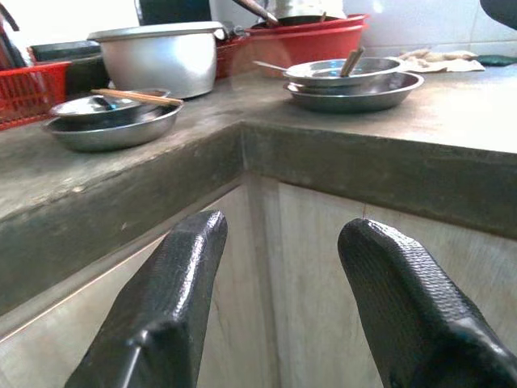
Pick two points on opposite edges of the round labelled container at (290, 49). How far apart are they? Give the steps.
Real span ~ 22.5 cm
Opposite edges: (254, 53), (358, 42)
Apparent span = sqrt((358 - 254)**2 + (53 - 42)**2) = 105 px
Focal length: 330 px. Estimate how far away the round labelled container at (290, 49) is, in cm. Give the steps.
Depth = focal length * real span / apparent span = 330 * 22.5 / 105 = 70.7 cm
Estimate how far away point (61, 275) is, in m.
0.293
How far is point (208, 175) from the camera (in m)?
0.410
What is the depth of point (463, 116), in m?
0.358
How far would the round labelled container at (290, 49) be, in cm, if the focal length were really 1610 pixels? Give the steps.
Depth = focal length * real span / apparent span = 1610 * 22.5 / 105 = 345.0 cm
